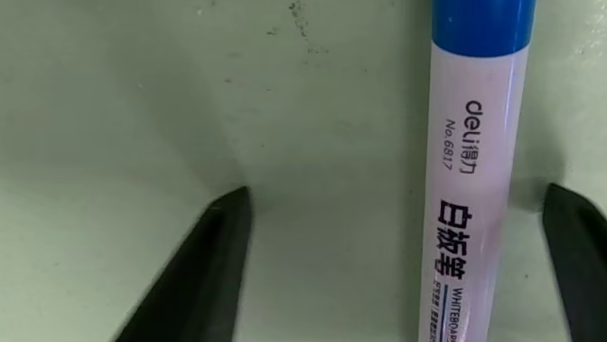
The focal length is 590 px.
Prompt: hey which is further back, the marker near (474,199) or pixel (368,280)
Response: It's pixel (368,280).

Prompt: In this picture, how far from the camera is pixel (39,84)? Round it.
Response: Pixel (39,84) sits about 5in away.

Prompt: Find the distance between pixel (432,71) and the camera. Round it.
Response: Somewhere near 4in.

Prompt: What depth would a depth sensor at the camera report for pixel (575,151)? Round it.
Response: I'd say 5in.

